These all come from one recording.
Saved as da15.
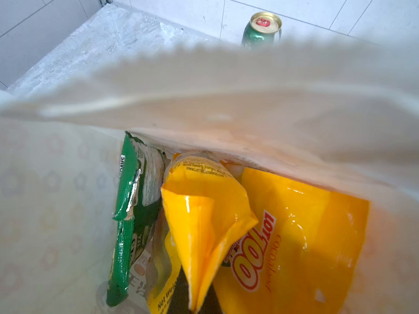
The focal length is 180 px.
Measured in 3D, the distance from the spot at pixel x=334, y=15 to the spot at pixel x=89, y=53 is 0.55 m.
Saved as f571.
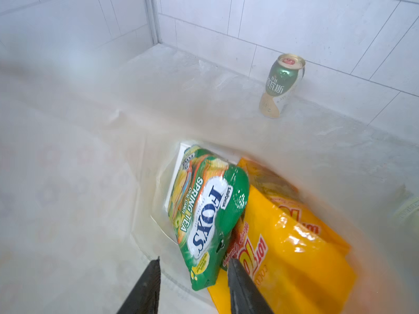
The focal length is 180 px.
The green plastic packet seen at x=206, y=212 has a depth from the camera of 0.19 m.
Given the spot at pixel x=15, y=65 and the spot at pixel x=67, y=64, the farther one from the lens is the spot at pixel x=67, y=64.
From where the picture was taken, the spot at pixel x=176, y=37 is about 0.66 m away.
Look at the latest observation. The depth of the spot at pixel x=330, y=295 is 0.11 m.
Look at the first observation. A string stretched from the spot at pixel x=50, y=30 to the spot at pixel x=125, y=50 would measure 0.24 m.
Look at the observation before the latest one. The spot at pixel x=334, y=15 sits 0.39 m from the camera.
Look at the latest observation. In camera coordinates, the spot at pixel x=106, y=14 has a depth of 0.55 m.
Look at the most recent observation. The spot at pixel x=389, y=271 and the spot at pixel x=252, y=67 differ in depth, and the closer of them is the spot at pixel x=389, y=271.
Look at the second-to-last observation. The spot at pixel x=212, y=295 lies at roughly 0.06 m from the camera.
